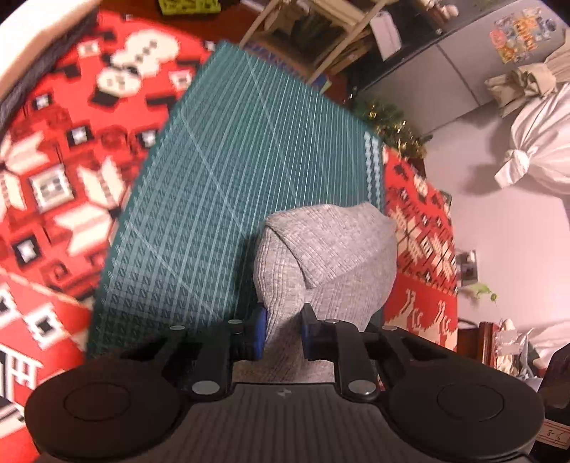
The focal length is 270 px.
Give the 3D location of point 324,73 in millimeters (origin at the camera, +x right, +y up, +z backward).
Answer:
(228, 1011, -1274)

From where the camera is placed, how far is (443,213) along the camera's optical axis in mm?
489

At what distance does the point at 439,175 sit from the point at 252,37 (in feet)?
4.261

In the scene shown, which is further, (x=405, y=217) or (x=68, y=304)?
(x=405, y=217)

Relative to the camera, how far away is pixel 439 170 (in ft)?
4.449

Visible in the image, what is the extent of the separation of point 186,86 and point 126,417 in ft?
0.950

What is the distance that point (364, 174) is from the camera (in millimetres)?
352

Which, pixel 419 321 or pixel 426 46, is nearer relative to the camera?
pixel 419 321

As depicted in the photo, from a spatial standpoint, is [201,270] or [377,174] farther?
[377,174]

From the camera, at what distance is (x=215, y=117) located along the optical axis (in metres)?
0.240

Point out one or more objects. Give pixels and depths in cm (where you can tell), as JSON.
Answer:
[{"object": "green cutting mat", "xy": [220, 178], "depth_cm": 22.9}, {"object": "grey ribbed knit garment", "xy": [331, 255], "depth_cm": 17.0}, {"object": "white tied bag", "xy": [533, 141]}]

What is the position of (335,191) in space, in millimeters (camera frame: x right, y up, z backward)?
(60, 69, -308)

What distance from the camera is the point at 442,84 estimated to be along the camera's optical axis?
3.447 ft

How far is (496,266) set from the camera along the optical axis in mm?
937

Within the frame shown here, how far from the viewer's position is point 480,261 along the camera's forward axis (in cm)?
102.1

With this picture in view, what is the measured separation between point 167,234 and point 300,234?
0.105 meters

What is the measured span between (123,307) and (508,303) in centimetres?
129.3

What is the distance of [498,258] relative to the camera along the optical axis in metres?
0.938
